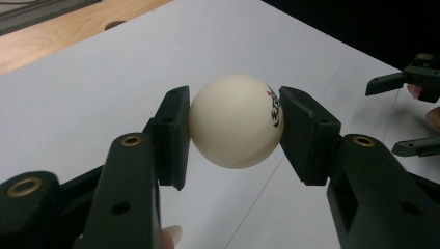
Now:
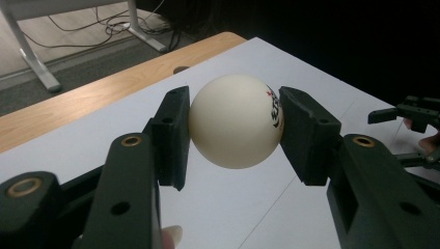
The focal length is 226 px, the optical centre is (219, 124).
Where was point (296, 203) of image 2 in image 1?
[275, 216]
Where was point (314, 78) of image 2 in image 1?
[295, 32]
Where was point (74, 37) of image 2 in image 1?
out of view
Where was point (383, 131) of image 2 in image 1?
[381, 99]
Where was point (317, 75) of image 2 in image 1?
[298, 28]
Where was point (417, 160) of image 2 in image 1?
[439, 141]
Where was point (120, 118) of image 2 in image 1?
[5, 104]
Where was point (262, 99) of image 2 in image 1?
moved
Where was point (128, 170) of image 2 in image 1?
on the gripper
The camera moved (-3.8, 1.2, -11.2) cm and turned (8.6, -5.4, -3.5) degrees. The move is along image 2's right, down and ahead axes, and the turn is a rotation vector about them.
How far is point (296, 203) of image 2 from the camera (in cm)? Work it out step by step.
Match in image 1: (275, 216)
Lens distortion: small
With the camera's turn undone = (275, 216) rotated by (-8.6, 5.4, 3.5) degrees = (296, 266)
Parallax in y = 266 - 203 = 63 px
Pixels from centre = 266 - 124 = 142 px
Depth = (focal length * move down - pixels from centre * move ahead) / parallax = (226 * 1.2 - 142 * (-11.2)) / 63 = (271.2 - (-1590.4)) / 63 = 1861.6 / 63 = 29.5 cm
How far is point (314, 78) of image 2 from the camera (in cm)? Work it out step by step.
Match in image 1: (295, 32)
Lens distortion: small
With the camera's turn undone = (295, 32) rotated by (-8.6, 5.4, 3.5) degrees = (320, 72)
Parallax in x = 320 - 314 = 6 px, too small to triangulate
Estimated depth ~ 52.3 cm
